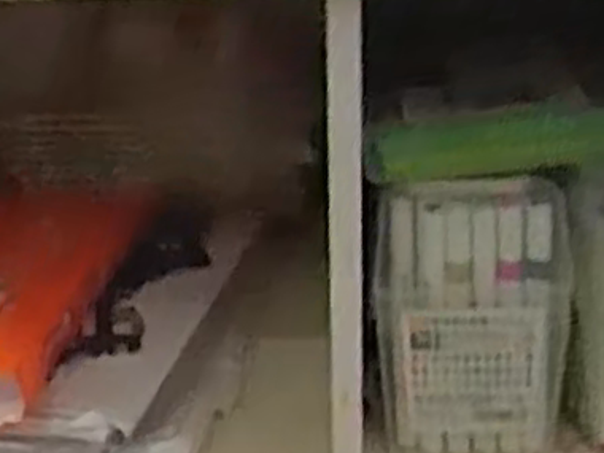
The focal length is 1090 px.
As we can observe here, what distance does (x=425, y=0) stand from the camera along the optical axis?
1.569ft

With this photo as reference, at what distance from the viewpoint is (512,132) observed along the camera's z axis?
59.7 centimetres

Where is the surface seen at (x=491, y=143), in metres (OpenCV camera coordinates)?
(0.102, -0.045, 0.598)

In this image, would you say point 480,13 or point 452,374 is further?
point 452,374

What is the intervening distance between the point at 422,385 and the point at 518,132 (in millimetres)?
148

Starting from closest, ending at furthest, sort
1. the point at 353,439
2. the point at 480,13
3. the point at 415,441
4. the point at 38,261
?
the point at 480,13 < the point at 353,439 < the point at 415,441 < the point at 38,261

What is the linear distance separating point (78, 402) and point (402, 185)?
0.22m

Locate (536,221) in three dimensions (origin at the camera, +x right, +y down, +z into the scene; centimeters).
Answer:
(12.6, -0.3, 59.8)

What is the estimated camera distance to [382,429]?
0.64m

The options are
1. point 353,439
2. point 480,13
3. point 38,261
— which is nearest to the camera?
point 480,13

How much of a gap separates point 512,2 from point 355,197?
0.12 meters

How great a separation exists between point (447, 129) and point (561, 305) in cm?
11.5

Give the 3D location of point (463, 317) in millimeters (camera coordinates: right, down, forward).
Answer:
(87, 49, 599)

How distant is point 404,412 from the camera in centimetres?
62.5

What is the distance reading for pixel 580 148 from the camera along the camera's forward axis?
23.32 inches

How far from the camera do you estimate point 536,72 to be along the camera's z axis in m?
0.60

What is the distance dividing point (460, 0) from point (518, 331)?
0.20 metres

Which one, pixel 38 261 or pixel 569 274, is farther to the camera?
pixel 38 261

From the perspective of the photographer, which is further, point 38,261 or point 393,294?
point 38,261

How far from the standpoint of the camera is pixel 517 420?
2.018 ft

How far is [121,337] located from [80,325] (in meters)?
0.03

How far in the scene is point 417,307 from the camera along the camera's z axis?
59.7cm

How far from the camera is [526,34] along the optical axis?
1.804 feet
